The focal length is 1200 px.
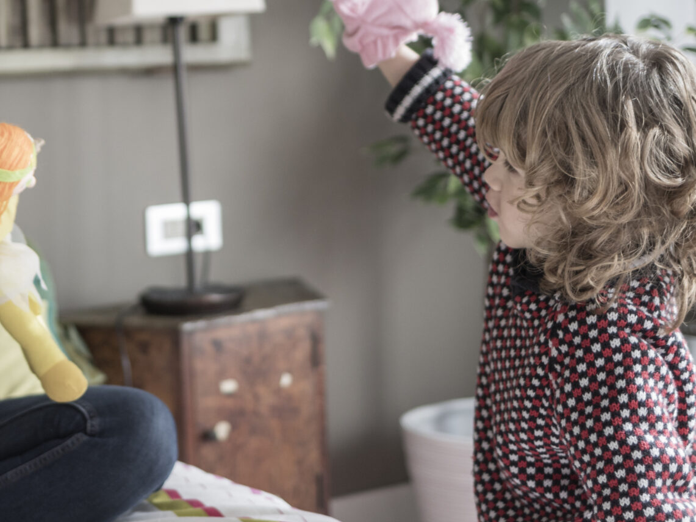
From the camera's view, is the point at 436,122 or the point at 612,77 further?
the point at 436,122

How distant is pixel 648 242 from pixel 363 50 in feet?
1.54

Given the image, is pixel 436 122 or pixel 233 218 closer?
pixel 436 122

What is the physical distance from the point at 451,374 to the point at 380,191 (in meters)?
0.47

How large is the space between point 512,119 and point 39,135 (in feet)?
4.21

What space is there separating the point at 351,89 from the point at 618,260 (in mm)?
1526

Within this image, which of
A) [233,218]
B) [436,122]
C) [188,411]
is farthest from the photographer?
[233,218]

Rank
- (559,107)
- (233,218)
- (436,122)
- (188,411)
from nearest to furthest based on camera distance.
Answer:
(559,107) → (436,122) → (188,411) → (233,218)

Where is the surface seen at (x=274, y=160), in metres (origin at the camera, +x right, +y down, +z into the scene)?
(-0.16, -0.21, 2.54)

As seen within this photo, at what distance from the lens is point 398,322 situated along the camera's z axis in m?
2.74

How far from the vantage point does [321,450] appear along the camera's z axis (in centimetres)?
228

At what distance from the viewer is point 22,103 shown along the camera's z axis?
2.23 metres

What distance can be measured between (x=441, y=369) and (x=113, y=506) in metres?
1.48

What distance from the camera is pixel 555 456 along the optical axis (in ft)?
4.15

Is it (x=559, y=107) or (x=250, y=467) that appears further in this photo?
(x=250, y=467)

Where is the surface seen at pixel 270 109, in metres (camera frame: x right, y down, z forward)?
(-0.16, -0.32, 2.52)

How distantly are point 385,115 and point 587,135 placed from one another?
5.18ft

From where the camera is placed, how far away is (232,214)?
2.49 metres

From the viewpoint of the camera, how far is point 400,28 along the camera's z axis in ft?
4.72

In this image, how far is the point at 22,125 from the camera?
89.1 inches

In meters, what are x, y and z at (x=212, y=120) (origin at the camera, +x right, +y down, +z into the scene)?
(-0.28, -0.29, 2.45)

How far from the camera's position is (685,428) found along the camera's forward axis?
3.94 ft

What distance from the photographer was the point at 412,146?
261 centimetres
